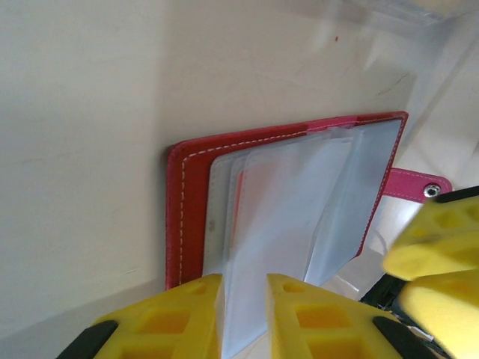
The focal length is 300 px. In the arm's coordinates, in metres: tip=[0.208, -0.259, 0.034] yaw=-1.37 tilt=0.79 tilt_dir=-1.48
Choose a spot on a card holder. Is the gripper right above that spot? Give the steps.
Card holder: pixel (187, 209)
Going straight down, the gripper lands at: (217, 266)
Gap right in the picture ≈ -0.009 m
Gap up in the picture ≈ 0.028 m
Picture right, in the arm's axes = (cos(yaw), sin(yaw)) = (cos(-1.37), sin(-1.37)) = (0.199, -0.980)
Picture up, in the arm's axes = (-sin(yaw), cos(yaw)) = (0.980, 0.199)
Move = gap right · picture right + gap up · picture up = -0.009 · (0.199, -0.980) + 0.028 · (0.980, 0.199) = (0.026, 0.014) m
New position = tip + move = (0.208, -0.259) + (0.026, 0.014) = (0.234, -0.245) m
Length of the move = √(0.026² + 0.014²) = 0.030 m
Lined up (within 0.02 m)? 0.030 ≥ 0.02, so no
